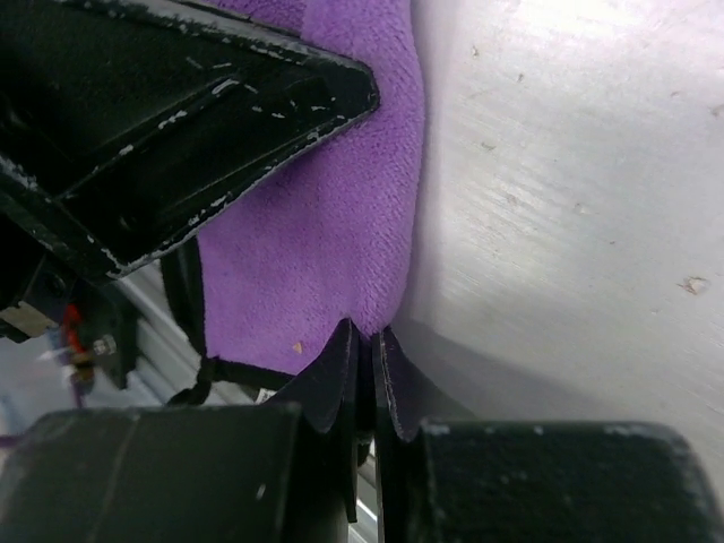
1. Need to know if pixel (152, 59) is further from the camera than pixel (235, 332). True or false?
false
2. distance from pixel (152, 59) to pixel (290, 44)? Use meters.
0.030
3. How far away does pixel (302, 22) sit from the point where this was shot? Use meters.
0.127
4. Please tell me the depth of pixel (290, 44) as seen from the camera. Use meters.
0.102
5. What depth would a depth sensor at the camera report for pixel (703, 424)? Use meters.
0.103
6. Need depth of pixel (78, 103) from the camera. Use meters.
0.095
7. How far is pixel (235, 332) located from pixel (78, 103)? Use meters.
0.105
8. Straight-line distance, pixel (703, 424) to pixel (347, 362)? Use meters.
0.084
